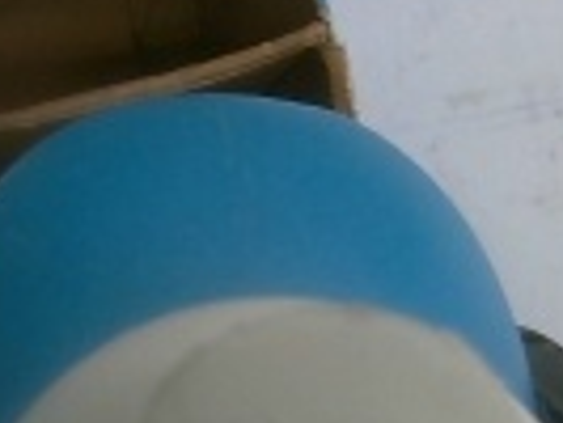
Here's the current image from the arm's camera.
- How far is pixel (527, 251) from where the picture was taken? Reply in plain English.
- Maybe 38.3cm.
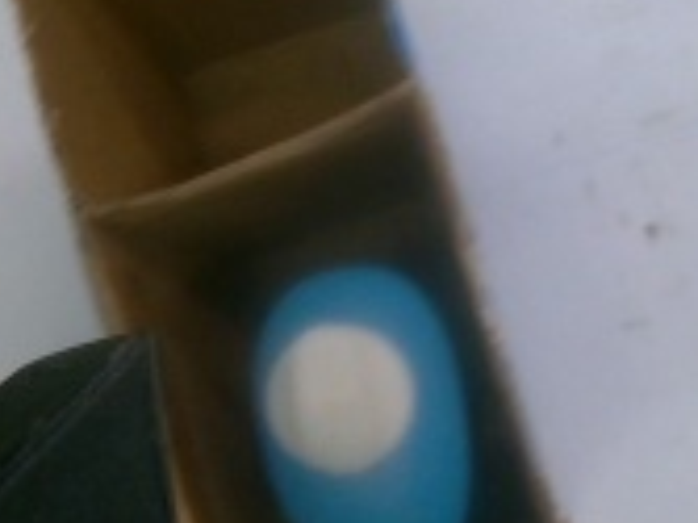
- How far is pixel (670, 307) from where the picture was taken? Reply in plain English.
- Maybe 37.9cm.
